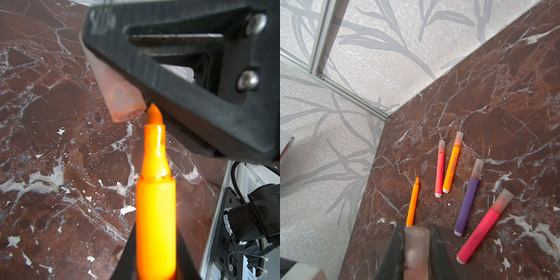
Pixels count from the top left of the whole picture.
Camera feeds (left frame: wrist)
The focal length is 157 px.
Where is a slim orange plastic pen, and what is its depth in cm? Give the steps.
Location: (155, 218)
Edge pixels: (136, 192), (176, 192)
Size in the image = 176 − 136 = 40 px
True size ≈ 1.5 cm
Depth = focal length × true size ÷ size in the image = 157 × 1.5 ÷ 40 = 5.9 cm
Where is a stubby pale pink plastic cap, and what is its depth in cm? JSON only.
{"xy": [120, 99], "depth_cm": 6.4}
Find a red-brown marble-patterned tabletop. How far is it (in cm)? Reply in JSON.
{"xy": [18, 126], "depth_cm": 22.0}
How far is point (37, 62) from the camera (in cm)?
29.8
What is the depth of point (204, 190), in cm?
37.8
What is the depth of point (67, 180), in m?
0.219
